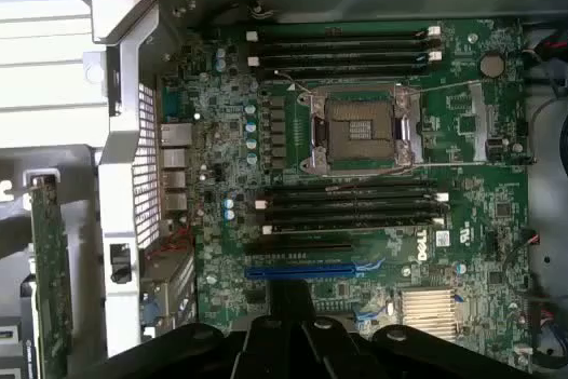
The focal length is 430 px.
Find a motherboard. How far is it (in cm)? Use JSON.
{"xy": [350, 159], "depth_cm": 35.2}
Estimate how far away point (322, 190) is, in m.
0.353
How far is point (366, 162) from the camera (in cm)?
35.4
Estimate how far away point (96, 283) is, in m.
0.376
